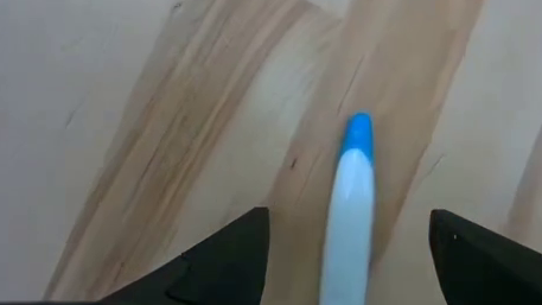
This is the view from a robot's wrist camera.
If you measured straight from pixel x=240, y=269 to pixel x=343, y=192 with a ruler, what would you get? (Unit: inches) Tell me briefly. Answer: Between pixel x=240, y=269 and pixel x=343, y=192, the distance is 1.8 inches.
How far do you reckon pixel x=387, y=30 is from the brush at pixel x=350, y=213? (Unit: inches) Tell me briefly. Answer: The segment joining pixel x=387, y=30 and the brush at pixel x=350, y=213 has a length of 2.3 inches.
So how far away from us is pixel x=446, y=255 in this picture? (Unit: inches) Tell me briefly. Answer: From where the picture was taken, pixel x=446, y=255 is about 3.5 inches away.
